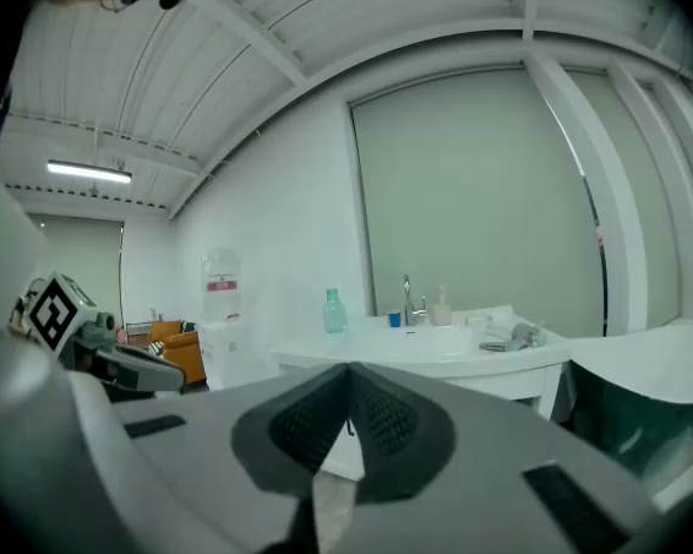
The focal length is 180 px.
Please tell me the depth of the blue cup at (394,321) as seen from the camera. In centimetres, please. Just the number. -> 89.0
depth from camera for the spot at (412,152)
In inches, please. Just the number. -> 41.3
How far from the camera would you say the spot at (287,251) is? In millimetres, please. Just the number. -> 1332
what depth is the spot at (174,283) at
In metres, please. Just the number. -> 2.867
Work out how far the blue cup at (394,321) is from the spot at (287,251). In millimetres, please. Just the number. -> 912
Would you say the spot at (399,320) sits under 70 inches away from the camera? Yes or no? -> yes
